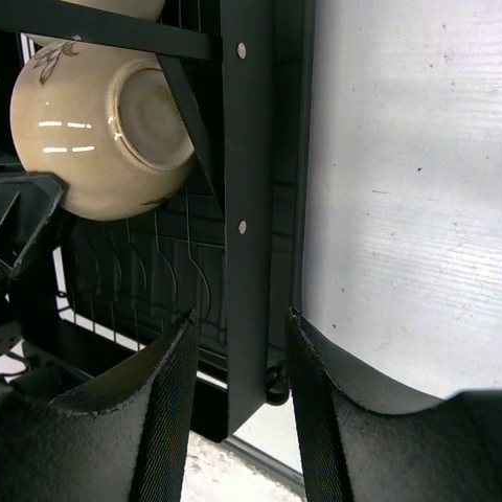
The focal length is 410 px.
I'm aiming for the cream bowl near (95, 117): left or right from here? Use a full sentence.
From the hand's current position, the cream bowl near (95, 117) is to the left.
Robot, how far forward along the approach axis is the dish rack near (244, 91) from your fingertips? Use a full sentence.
Along where the gripper points, the separation between its tips and the dish rack near (244, 91) is 5.0 inches.
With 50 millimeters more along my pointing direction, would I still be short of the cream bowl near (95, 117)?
yes
